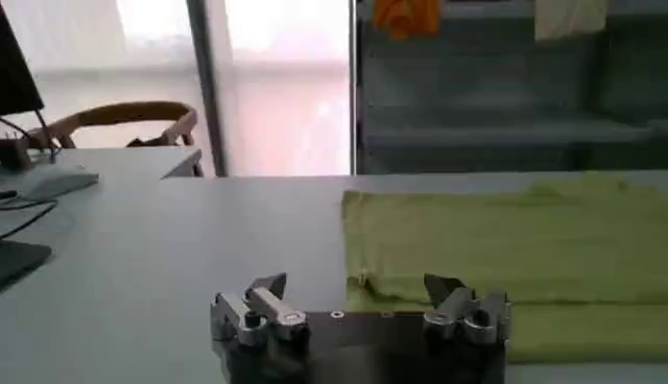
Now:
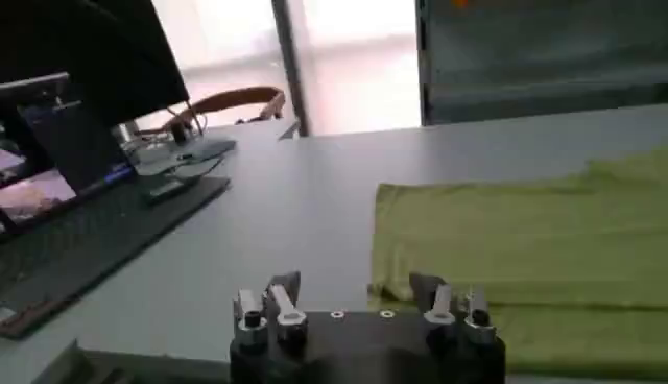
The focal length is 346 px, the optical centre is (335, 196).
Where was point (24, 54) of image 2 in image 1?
out of view
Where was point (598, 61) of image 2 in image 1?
[523, 113]
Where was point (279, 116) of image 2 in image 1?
[187, 138]
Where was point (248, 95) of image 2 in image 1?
[152, 110]
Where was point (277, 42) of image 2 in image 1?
[192, 53]
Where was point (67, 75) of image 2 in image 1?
out of view
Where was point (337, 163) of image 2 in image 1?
[238, 225]
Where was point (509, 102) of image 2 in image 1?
[440, 146]
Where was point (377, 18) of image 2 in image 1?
[308, 42]
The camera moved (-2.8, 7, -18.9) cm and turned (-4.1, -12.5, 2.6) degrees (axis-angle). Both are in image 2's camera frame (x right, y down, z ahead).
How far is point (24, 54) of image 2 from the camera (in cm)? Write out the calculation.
Match in image 1: out of view, so can't triangulate
Estimated depth ≈ 72.5 cm
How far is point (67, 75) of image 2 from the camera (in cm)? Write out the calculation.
Match in image 1: out of view, so can't triangulate
Estimated depth ≈ 65.9 cm
